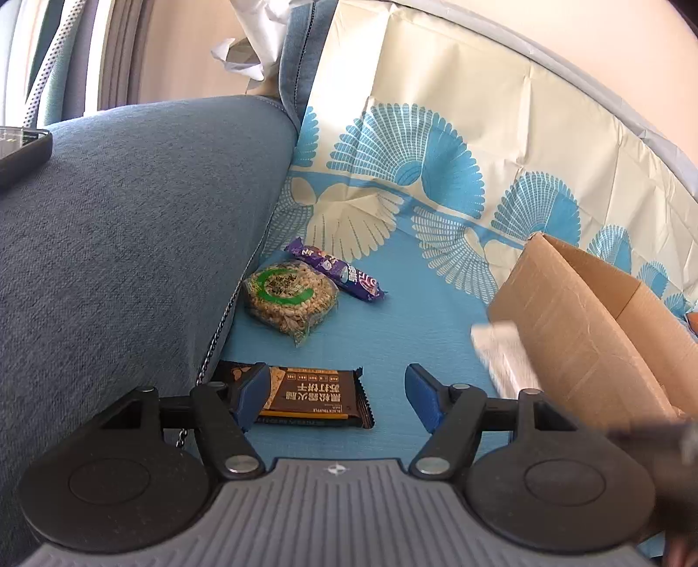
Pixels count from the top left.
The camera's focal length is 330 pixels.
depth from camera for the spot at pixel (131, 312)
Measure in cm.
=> 9.4 centimeters
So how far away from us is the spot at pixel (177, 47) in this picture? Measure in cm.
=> 55.6 centimeters
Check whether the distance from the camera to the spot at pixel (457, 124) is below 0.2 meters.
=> no
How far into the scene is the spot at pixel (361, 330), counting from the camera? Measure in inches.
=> 12.3 inches
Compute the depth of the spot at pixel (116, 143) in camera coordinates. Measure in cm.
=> 12.2 centimeters
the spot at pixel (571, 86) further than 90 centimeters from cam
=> no
